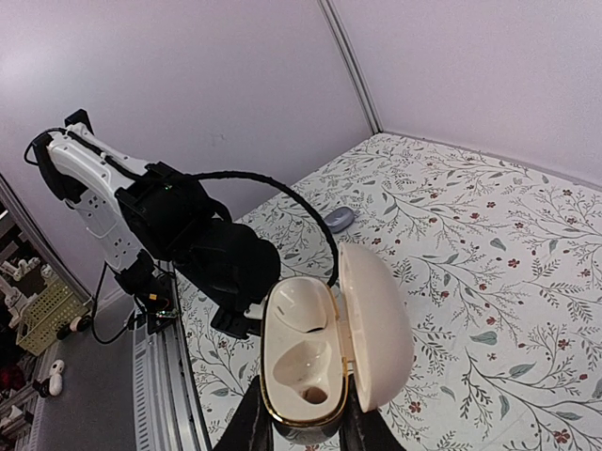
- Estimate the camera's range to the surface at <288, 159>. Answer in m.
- approximately 0.913 m
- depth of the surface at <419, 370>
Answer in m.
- approximately 0.325 m
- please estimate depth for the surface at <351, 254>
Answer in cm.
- approximately 9.0 cm
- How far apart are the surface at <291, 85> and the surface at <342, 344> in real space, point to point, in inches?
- approximately 34.2 in
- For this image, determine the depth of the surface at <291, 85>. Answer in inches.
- approximately 33.1 in
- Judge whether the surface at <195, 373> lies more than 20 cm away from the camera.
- yes
